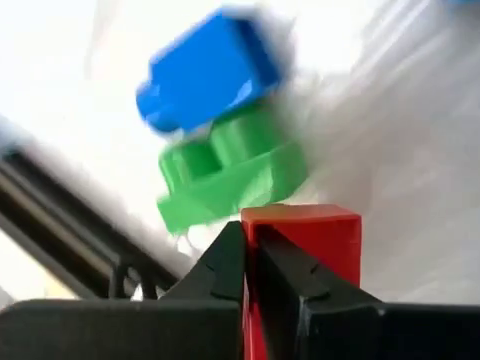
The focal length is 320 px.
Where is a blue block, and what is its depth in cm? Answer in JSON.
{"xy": [206, 69], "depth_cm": 11.7}
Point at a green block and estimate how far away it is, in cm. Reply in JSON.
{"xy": [226, 180], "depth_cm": 13.1}
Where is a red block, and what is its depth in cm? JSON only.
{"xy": [250, 232], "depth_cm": 9.3}
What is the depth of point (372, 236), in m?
0.145
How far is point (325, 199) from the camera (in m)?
0.149
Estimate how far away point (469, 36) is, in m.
0.106
